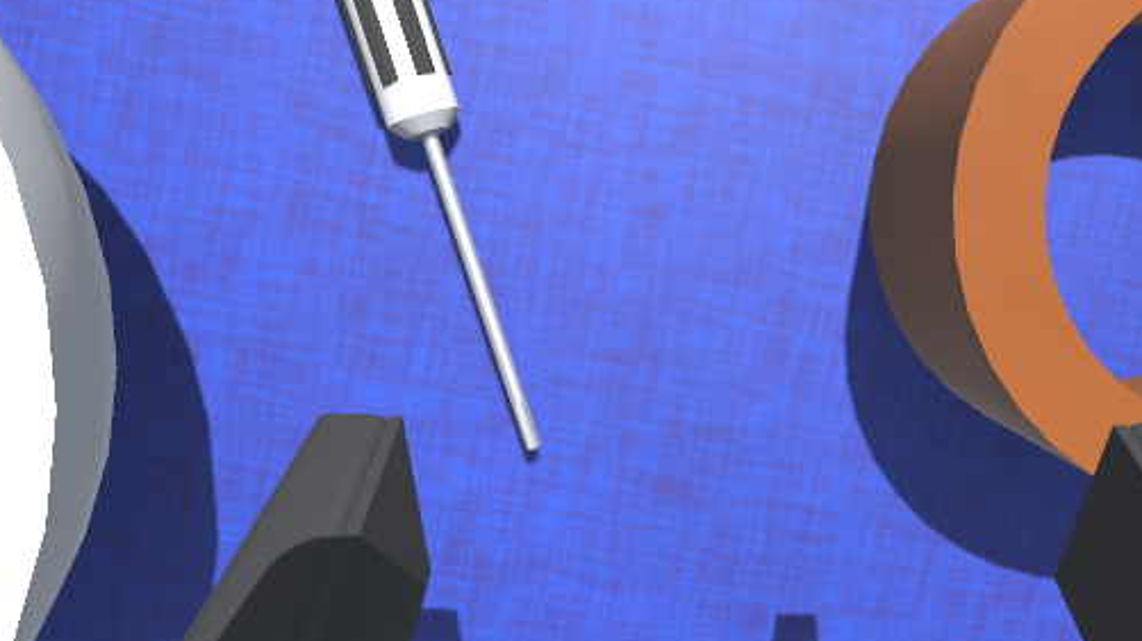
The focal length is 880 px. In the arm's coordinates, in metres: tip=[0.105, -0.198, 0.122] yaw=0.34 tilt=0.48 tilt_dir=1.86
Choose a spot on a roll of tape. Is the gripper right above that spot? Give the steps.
Roll of tape: pixel (999, 130)
Spot straight below the gripper: (683, 344)
Gap right in the picture ≈ 0.047 m
Gap up in the picture ≈ 0.042 m
Picture right, in the arm's axes = (cos(yaw), sin(yaw)) = (cos(0.34), sin(0.34)) = (0.943, 0.333)
Picture up, in the arm's axes = (-sin(yaw), cos(yaw)) = (-0.333, 0.943)
Move = gap right × picture right + gap up × picture up = 0.047 × (0.943, 0.333) + 0.042 × (-0.333, 0.943) = (0.030, 0.055) m
New position = tip + move = (0.105, -0.198) + (0.030, 0.055) = (0.135, -0.143) m
Length of the move = √(0.030² + 0.055²) = 0.063 m
Lined up (within 0.02 m)? 0.063 ≥ 0.02, so no
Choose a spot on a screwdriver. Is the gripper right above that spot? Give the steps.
Screwdriver: pixel (401, 55)
Spot straight below the gripper: (683, 344)
Gap right in the picture ≈ -0.055 m
Gap up in the picture ≈ 0.057 m
Picture right, in the arm's axes = (cos(yaw), sin(yaw)) = (cos(0.34), sin(0.34)) = (0.943, 0.333)
Picture up, in the arm's axes = (-sin(yaw), cos(yaw)) = (-0.333, 0.943)
Move = gap right × picture right + gap up × picture up = -0.055 × (0.943, 0.333) + 0.057 × (-0.333, 0.943) = (-0.071, 0.035) m
New position = tip + move = (0.105, -0.198) + (-0.071, 0.035) = (0.034, -0.163) m
Length of the move = √((-0.071)² + 0.035²) = 0.079 m
Lined up (within 0.02 m)? 0.079 ≥ 0.02, so no
